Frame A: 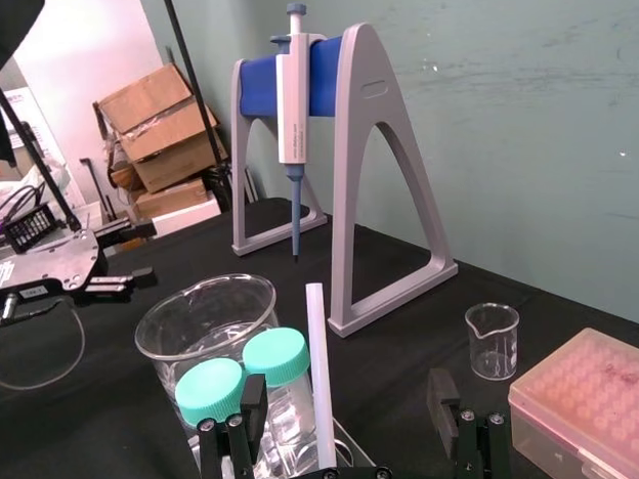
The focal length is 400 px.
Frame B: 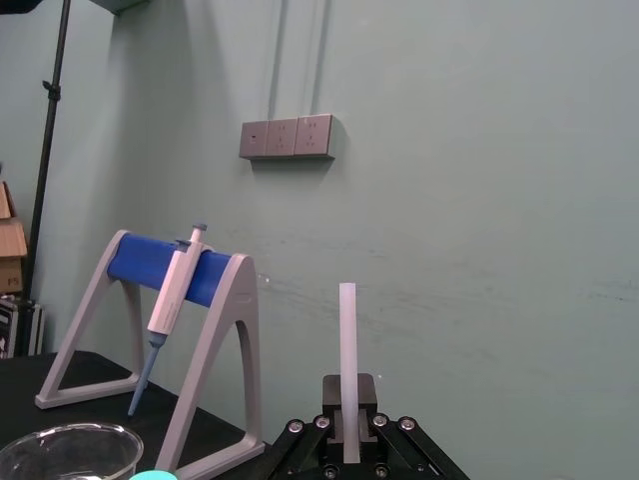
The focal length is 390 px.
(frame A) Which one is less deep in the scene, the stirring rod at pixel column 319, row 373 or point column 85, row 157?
It looks like the stirring rod at pixel column 319, row 373 is nearer.
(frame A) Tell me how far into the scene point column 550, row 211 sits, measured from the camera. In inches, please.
Roughly 26 inches from the viewpoint.
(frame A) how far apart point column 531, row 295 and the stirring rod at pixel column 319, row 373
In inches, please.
Roughly 13 inches.
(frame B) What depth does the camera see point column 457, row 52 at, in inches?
28 inches.
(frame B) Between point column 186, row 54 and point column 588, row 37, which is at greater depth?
That would be point column 186, row 54.
